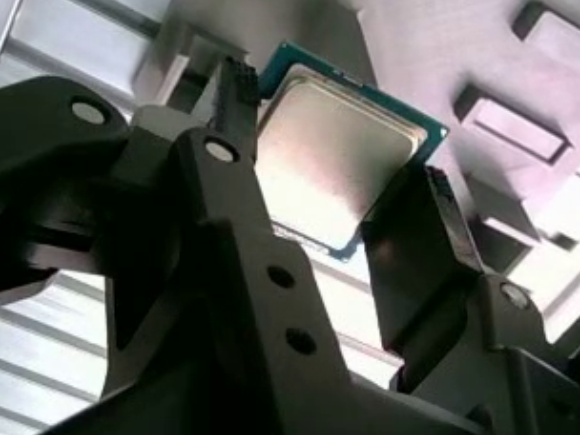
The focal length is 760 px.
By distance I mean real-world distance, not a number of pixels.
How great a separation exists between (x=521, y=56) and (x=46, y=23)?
8.82 inches

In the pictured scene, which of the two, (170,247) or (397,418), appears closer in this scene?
(397,418)

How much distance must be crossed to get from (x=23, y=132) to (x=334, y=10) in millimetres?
264

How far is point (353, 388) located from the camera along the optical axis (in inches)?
3.42

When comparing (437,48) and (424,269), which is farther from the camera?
(437,48)

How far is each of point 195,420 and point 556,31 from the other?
31.1 centimetres

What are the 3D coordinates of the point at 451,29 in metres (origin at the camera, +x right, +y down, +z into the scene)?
(0.074, -0.087, 0.349)

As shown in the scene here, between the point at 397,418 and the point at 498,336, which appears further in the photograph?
the point at 498,336

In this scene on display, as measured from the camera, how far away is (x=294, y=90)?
0.501 feet

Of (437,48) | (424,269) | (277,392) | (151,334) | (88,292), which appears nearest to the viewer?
(277,392)

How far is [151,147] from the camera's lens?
0.390 ft

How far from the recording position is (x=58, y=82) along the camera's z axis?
0.369 feet

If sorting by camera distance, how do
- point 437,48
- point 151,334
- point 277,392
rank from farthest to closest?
point 437,48
point 151,334
point 277,392

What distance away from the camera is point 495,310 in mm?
118

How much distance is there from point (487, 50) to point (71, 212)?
28.8 centimetres

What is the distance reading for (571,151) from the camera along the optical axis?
38.4 cm

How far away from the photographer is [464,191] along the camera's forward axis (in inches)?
15.66

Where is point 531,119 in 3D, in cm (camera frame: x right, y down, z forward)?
(11.8, -4.8, 37.2)

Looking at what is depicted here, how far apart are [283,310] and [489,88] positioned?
305mm

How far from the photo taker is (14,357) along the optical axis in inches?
18.14

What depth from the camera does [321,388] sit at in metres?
0.078

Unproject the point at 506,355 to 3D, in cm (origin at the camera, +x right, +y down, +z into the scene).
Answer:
(3.0, 1.9, 10.5)

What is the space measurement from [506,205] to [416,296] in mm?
264
